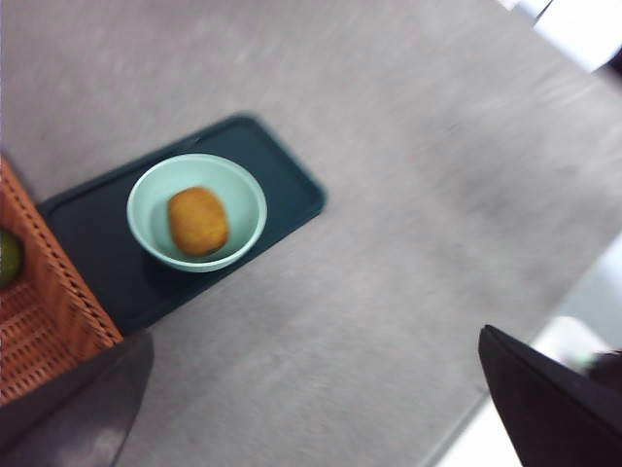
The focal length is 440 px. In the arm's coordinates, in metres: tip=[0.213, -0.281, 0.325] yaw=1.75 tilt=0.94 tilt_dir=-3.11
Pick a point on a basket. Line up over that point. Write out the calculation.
Basket: pixel (43, 311)
Where the gripper would land: (250, 458)
Offset right in the picture: about -0.188 m
Offset up in the picture: about 0.109 m
Picture right, in the arm's axes = (cos(yaw), sin(yaw)) = (cos(1.75), sin(1.75)) = (-0.178, 0.984)
Picture up, in the arm's axes = (-sin(yaw), cos(yaw)) = (-0.984, -0.178)
Move = offset right * picture right + offset up * picture up = -0.188 * (-0.178, 0.984) + 0.109 * (-0.984, -0.178) = (-0.074, -0.204) m
Goal = tip + move = (0.213, -0.281) + (-0.074, -0.204) = (0.139, -0.485) m
Distance to move = sqrt((-0.074)^2 + (-0.204)^2) = 0.217 m
Lined up already (within 0.02 m)? 0.217 >= 0.02, so no
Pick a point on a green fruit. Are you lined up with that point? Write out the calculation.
Green fruit: pixel (9, 257)
Where the gripper would land: (250, 458)
Offset right in the picture: about -0.209 m
Offset up in the picture: about 0.137 m
Picture right, in the arm's axes = (cos(yaw), sin(yaw)) = (cos(1.75), sin(1.75)) = (-0.178, 0.984)
Picture up, in the arm's axes = (-sin(yaw), cos(yaw)) = (-0.984, -0.178)
Move = offset right * picture right + offset up * picture up = -0.209 * (-0.178, 0.984) + 0.137 * (-0.984, -0.178) = (-0.098, -0.230) m
Goal = tip + move = (0.213, -0.281) + (-0.098, -0.230) = (0.115, -0.511) m
Distance to move = sqrt((-0.098)^2 + (-0.230)^2) = 0.250 m
Lined up (within 0.02 m)? 0.250 >= 0.02, so no
